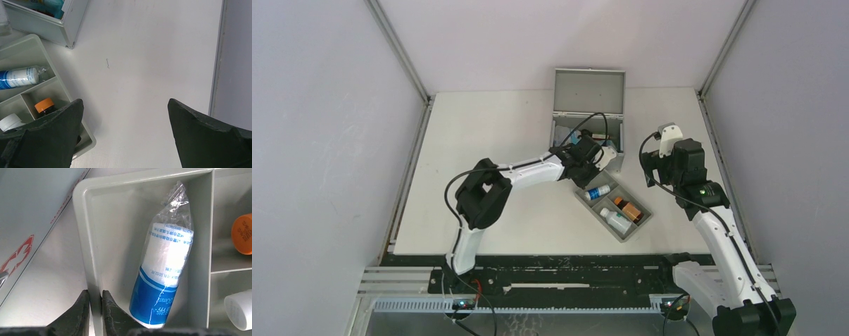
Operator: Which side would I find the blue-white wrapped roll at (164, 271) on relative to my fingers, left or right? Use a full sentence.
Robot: From the hand's current position, the blue-white wrapped roll at (164, 271) is to the right.
